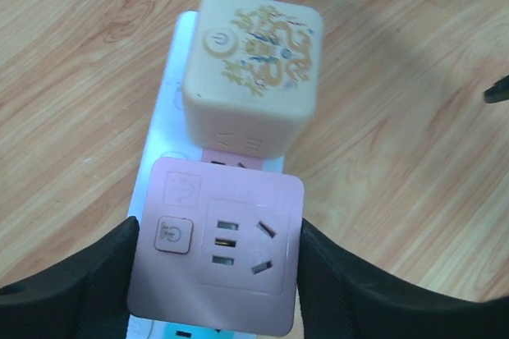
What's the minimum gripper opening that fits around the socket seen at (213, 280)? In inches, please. around 2.2 in
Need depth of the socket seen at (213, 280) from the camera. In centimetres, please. around 12.3 cm
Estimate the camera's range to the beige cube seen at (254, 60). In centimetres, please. around 14.6 cm
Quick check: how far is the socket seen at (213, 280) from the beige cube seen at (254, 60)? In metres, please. around 0.089 m
